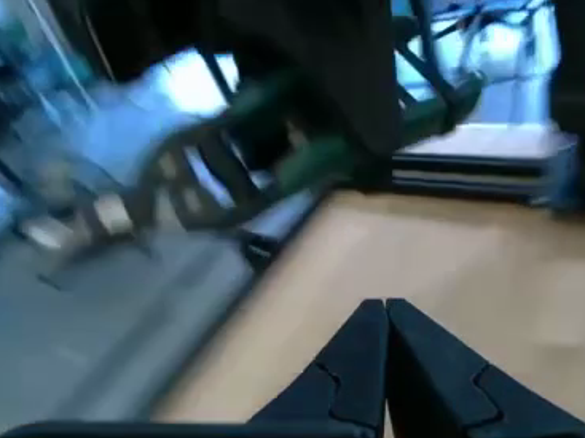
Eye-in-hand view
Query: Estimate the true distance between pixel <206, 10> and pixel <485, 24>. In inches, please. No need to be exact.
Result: Straight line: 126 in.
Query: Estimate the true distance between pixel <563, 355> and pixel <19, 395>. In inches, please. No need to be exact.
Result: Straight line: 88 in.
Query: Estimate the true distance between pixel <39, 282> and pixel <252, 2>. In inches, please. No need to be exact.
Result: Straight line: 116 in.
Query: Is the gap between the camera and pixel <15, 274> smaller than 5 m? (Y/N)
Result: Y
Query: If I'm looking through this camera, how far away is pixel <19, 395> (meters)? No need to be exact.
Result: Depth: 2.13 m.
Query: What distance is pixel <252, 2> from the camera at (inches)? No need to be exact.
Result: That's 7 in.
